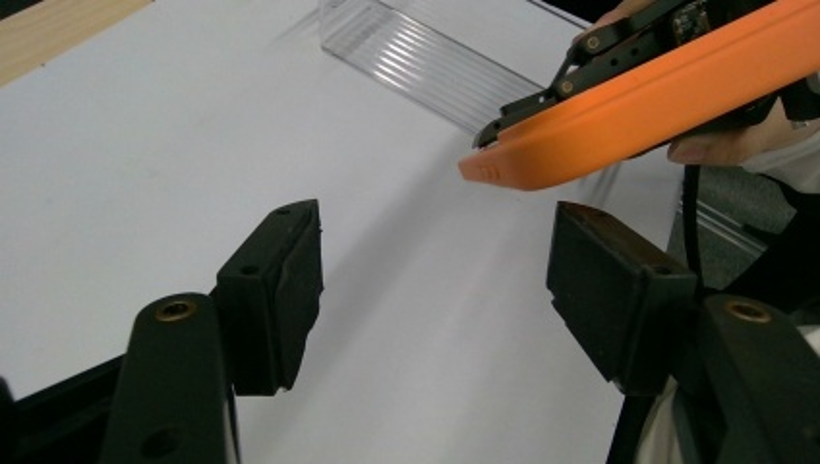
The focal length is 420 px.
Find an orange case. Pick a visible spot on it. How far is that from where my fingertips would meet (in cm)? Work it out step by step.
Where the fingertips would meet: pixel (447, 239), depth ≈ 11.2 cm
Orange case: pixel (755, 55), depth ≈ 8.4 cm
Forward = object depth − fingertip depth = 8.4 − 11.2 = -2.8 cm
Right of the fingertips ≈ 6.0 cm
Down from the fingertips ≈ -3.8 cm
Straight-line distance = √(forward² + right² + down²) = √((-2.8)² + 6.0² + (-3.8)²) = 7.6 cm
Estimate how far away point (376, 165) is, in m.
0.334
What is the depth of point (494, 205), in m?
0.334
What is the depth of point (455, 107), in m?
0.379
